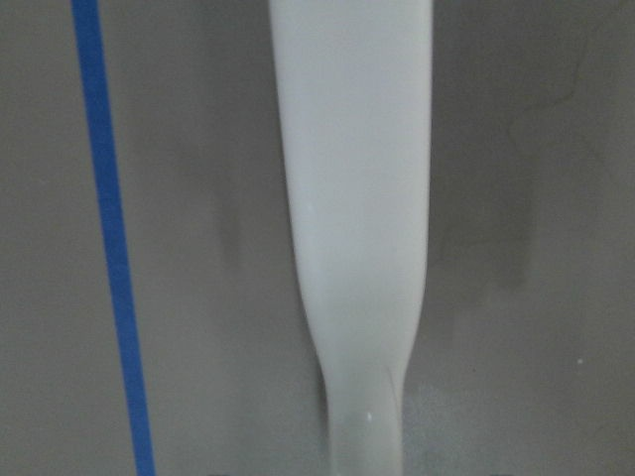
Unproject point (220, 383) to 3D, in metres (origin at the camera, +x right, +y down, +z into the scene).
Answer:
(-0.045, 0.068, 0.213)

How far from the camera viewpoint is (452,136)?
0.168m

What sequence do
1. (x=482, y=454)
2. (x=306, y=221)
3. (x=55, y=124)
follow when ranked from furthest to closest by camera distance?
(x=482, y=454)
(x=55, y=124)
(x=306, y=221)

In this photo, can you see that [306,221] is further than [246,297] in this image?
No

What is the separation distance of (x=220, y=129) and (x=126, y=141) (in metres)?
0.038

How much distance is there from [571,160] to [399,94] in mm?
74

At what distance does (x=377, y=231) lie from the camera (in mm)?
149

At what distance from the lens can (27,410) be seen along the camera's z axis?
22.7cm

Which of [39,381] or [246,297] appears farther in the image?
[39,381]

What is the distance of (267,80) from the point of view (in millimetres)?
167

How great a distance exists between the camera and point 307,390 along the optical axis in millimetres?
210

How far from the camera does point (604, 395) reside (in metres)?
0.198

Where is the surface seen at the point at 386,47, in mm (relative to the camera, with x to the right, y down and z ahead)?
(20, -56, 136)

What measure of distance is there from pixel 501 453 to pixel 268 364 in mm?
116

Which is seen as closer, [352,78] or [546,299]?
[352,78]

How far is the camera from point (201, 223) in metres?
0.188

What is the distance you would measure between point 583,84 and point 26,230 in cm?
22.5

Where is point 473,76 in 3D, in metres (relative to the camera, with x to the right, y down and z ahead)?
(0.054, -0.056, 0.161)

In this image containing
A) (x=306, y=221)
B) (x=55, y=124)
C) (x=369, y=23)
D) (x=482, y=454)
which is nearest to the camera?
(x=369, y=23)

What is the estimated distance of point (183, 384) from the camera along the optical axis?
0.215 m

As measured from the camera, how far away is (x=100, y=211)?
19.0cm

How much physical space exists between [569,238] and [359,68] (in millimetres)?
106

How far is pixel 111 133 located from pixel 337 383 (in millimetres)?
129
